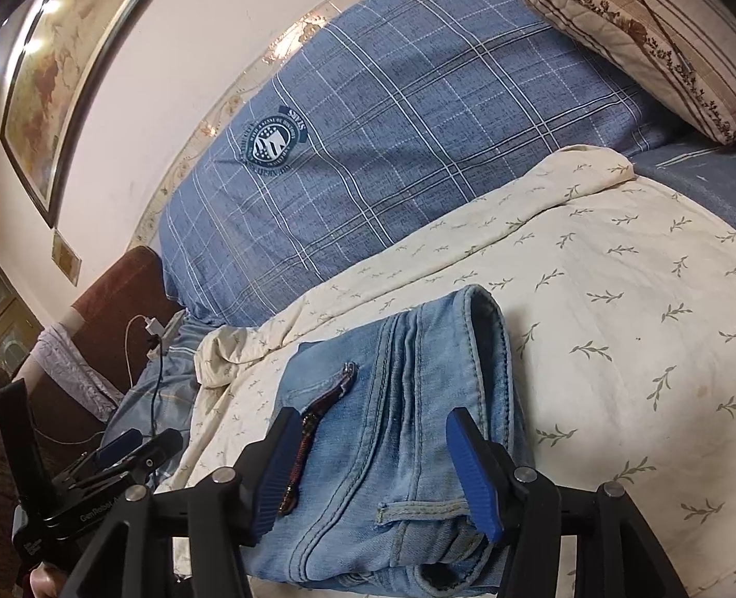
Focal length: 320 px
How far back from the spot at pixel [340, 403] is the spot at pixel [199, 379] along the optical axis? Roughly is fine. 350 millimeters
Which is more close to camera, the spot at pixel [120, 306] or the spot at pixel [181, 397]? the spot at pixel [181, 397]
How far is the spot at pixel [218, 161] from me, looking through this camera? Roughly is fine. 604 millimeters
How far away does the spot at pixel [393, 541] sit from the point where this was shot? Roughly is fine. 110 millimeters
Let me know the depth of the spot at pixel [175, 115]. Roughly is fine. 772 millimeters
